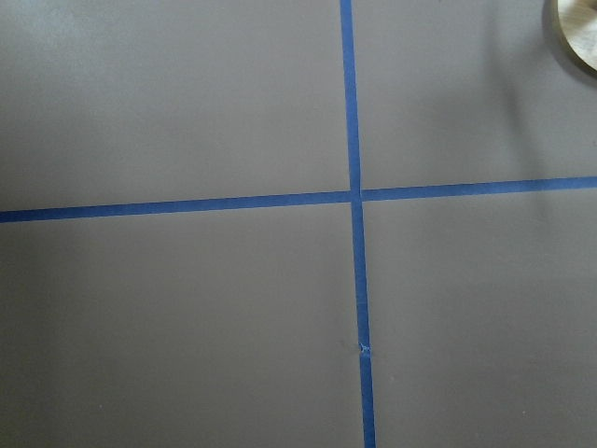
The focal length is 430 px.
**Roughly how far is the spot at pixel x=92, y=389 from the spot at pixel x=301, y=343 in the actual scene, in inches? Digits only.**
7.4

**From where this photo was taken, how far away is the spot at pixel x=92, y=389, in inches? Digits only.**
14.9

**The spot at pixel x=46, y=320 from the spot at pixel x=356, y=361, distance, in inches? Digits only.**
10.8

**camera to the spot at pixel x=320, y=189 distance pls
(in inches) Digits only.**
14.7

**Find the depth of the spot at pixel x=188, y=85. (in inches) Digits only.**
14.8

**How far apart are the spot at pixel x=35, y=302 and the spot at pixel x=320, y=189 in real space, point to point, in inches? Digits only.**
10.6

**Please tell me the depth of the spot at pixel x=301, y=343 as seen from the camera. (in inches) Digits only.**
14.7

